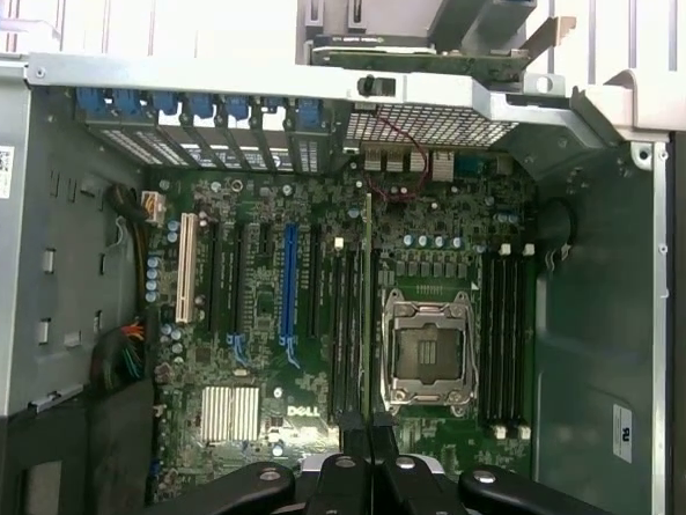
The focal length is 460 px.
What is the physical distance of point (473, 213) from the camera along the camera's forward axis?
1.270ft

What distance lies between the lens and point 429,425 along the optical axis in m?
0.38

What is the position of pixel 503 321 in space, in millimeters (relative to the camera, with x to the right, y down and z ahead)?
(135, 53, 381)

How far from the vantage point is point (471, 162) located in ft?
1.24

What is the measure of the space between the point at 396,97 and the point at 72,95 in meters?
0.19

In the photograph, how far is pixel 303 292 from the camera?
37.5cm

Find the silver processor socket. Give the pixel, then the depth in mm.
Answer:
(429,352), 376 mm

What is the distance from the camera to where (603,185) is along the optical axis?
29.6cm

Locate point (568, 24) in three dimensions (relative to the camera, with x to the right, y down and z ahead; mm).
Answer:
(143, -148, 286)

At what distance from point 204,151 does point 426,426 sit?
277mm

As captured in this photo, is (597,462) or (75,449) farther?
(597,462)

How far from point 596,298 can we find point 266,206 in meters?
0.26

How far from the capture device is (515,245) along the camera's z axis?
375 millimetres

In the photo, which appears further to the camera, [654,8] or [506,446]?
[654,8]

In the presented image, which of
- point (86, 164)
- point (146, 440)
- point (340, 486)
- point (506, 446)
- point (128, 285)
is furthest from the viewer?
point (506, 446)

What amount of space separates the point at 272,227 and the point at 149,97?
0.466 ft

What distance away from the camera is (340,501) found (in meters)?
0.09

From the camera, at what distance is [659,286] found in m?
0.24

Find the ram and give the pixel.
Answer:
[369, 321]

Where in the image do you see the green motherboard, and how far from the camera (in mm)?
[263,321], 372 mm
